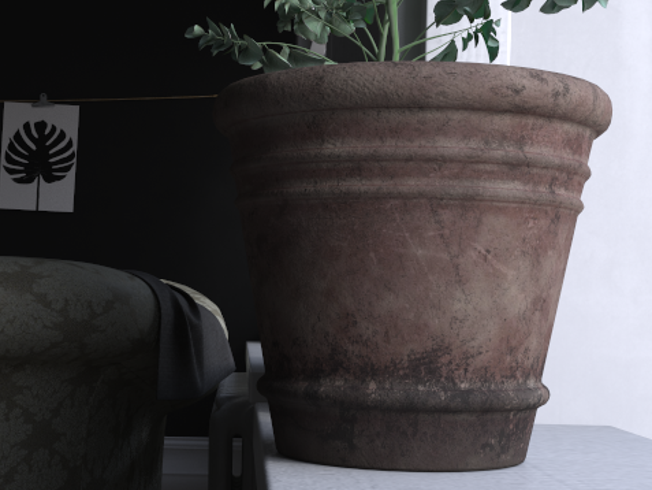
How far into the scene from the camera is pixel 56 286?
2300mm

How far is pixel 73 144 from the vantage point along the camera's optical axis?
6440 mm

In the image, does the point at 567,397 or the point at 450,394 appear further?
the point at 567,397

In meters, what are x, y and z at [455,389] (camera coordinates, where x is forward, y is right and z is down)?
(1.04, 0.11, 0.12)

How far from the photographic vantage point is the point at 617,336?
1550 millimetres

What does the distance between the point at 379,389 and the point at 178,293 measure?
5.75 ft

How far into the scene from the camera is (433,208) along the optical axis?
40.1 inches

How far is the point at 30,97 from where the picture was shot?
21.2 feet

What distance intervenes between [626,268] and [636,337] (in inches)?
3.4

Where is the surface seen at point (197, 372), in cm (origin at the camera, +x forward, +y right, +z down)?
(271, -29, 29)

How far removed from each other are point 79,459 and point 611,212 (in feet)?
4.85

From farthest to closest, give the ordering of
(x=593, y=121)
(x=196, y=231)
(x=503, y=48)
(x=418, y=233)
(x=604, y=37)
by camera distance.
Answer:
1. (x=196, y=231)
2. (x=604, y=37)
3. (x=503, y=48)
4. (x=593, y=121)
5. (x=418, y=233)

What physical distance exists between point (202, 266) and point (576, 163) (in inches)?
215

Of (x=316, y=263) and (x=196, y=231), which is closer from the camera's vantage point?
(x=316, y=263)

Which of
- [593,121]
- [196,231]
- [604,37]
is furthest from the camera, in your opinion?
[196,231]

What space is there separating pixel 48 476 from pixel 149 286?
1.50ft

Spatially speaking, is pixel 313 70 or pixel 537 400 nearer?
pixel 313 70

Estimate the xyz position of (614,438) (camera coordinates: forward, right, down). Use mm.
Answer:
(1387, 325, 219)

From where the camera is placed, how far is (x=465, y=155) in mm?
1013

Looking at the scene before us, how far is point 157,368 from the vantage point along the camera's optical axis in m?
2.54

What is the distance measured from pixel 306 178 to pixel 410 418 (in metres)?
0.22

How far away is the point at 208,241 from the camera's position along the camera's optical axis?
6.48m

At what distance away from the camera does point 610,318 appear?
1.55 metres
